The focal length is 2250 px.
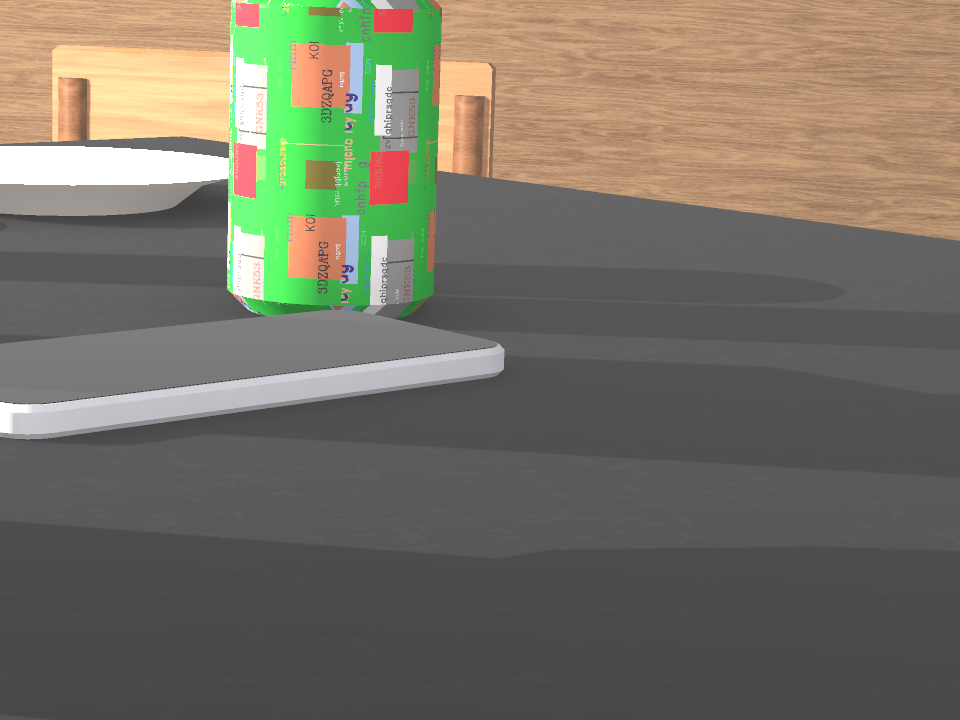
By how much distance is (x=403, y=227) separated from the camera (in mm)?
688

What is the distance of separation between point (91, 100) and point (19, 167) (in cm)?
112.6

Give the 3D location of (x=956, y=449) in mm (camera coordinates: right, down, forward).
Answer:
(114, 21, 539)

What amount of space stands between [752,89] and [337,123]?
2.324 meters

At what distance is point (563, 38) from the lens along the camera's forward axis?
2973 mm

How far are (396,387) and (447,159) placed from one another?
1509 mm

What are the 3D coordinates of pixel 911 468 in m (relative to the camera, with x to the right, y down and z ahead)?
(0.099, 0.025, 0.517)

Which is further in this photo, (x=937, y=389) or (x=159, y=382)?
(x=937, y=389)

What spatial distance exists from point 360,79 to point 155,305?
10.1 centimetres

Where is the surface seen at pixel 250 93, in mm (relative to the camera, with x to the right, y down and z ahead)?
(-69, -81, 682)

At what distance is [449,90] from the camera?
81.50 inches

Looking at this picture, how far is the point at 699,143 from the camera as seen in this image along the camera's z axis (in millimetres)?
2968

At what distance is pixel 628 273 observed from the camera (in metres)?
0.816

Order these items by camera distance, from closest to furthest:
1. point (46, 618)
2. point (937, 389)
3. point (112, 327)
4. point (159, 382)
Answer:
point (46, 618)
point (159, 382)
point (937, 389)
point (112, 327)

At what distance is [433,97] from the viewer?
27.31 inches

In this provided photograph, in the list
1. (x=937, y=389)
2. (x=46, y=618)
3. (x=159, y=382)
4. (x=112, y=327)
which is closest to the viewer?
(x=46, y=618)

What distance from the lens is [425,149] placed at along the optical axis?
0.692m

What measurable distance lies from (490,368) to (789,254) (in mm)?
305

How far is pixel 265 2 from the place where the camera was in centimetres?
67.3

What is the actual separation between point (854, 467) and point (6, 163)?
60.1 centimetres

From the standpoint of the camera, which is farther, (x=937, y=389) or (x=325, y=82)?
(x=325, y=82)

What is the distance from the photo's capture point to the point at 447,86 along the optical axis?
2070 millimetres

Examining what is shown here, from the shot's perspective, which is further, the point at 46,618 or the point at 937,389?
the point at 937,389
